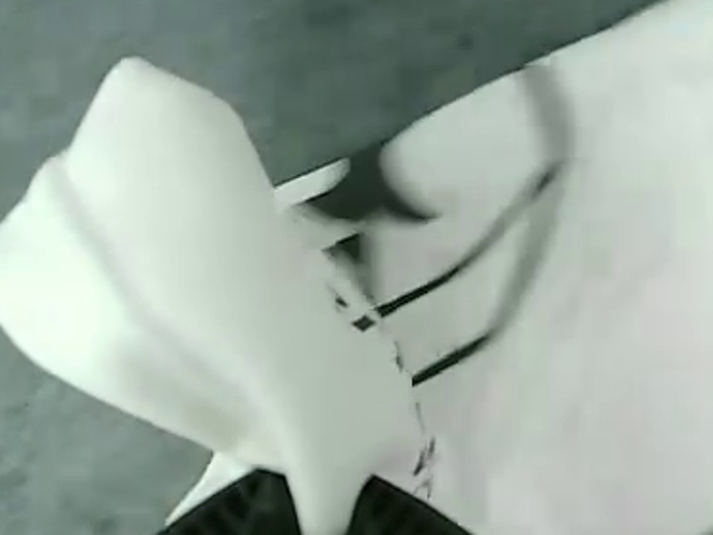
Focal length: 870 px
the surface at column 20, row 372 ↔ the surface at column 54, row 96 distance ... 69 millimetres
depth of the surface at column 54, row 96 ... 218 millimetres
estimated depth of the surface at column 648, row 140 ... 199 millimetres
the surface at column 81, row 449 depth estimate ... 219 millimetres
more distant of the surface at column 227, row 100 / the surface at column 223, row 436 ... the surface at column 227, row 100
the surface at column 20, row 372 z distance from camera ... 218 millimetres
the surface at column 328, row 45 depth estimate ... 211 millimetres
